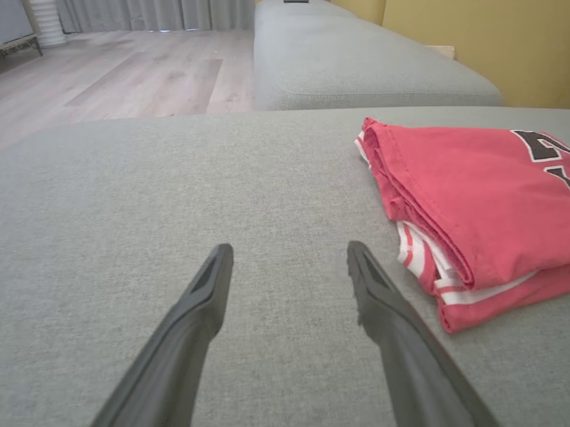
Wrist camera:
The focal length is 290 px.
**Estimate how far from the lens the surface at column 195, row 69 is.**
Approx. 1977 mm

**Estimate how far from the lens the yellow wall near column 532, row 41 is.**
Approx. 625 mm

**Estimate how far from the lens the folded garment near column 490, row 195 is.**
Approx. 194 mm

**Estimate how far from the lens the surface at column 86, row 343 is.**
Approx. 154 mm

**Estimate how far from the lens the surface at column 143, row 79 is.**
Approx. 1788 mm

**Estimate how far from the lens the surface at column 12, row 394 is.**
Approx. 136 mm

